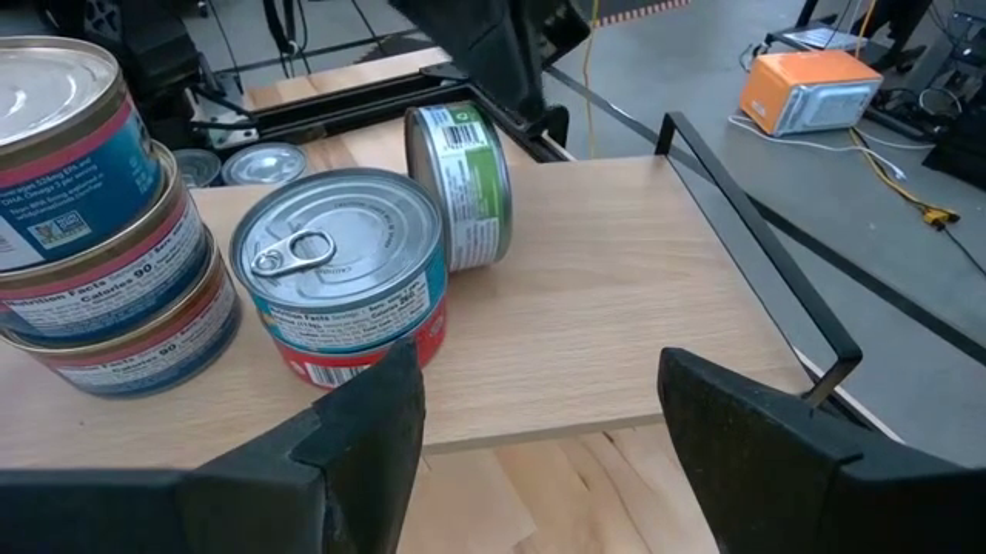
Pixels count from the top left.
### what's the x/y/z offset of the green paper label from the fingertips in cm? camera axes: x right, y forward, z up
(-2.8, 11.7, 6.2)

### Along the camera's axes (x right, y forward, z up), how many cm is the silver pull-tab lid from the gripper's fingertips in x, in y, and in z? Make each value positive if it lies on that axis's positive side of the fingertips.
(-7.0, 8.3, 2.2)

